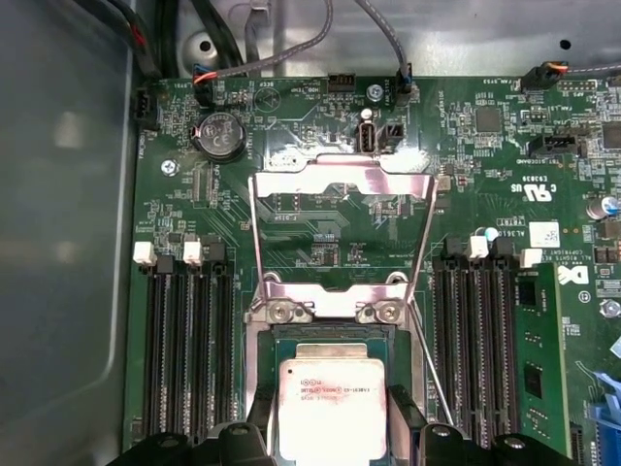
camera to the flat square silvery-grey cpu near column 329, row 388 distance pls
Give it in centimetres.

14.7 cm.

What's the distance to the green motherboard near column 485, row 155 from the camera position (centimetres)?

17.4 cm, roughly.

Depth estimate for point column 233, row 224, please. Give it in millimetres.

I'd estimate 172 mm.

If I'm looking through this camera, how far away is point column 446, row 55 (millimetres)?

The depth is 195 mm.

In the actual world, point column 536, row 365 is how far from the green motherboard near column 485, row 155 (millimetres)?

approx 91 mm

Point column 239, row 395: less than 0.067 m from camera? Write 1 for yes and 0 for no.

0

